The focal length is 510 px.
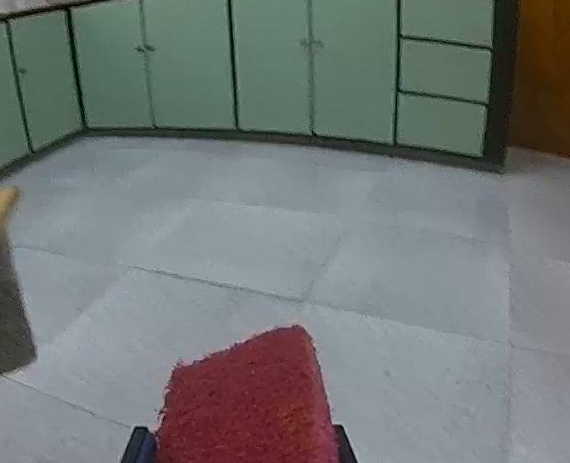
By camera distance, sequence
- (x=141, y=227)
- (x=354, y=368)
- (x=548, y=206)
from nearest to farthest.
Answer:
(x=354, y=368) < (x=141, y=227) < (x=548, y=206)

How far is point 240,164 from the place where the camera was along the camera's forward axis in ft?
6.76

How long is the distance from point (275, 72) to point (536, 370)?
1.64 metres

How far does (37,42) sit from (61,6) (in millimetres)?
260

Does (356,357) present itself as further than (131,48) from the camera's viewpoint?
No

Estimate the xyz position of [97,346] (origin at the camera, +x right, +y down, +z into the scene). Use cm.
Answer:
(-40.5, 24.3, 103.2)

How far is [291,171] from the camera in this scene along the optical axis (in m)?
1.97

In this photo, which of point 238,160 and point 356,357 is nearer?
point 356,357

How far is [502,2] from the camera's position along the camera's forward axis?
5.537ft

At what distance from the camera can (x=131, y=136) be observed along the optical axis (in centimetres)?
253.7

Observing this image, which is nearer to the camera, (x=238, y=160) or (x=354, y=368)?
(x=354, y=368)

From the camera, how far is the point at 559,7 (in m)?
2.02

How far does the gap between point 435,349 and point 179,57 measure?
71.91 inches

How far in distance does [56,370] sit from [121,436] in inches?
10.09

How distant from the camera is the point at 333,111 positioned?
2141 millimetres

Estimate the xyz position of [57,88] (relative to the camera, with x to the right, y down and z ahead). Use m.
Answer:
(-1.144, -0.775, 2.382)

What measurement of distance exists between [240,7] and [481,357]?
5.727ft

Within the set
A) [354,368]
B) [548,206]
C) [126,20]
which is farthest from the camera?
[126,20]

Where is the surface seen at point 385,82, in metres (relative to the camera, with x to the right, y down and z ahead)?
(0.413, -0.617, 2.003)

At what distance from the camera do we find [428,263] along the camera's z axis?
52.21 inches

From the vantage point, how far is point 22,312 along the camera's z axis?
2.066 feet

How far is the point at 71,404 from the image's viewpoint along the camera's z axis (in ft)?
2.86

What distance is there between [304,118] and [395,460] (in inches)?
66.18
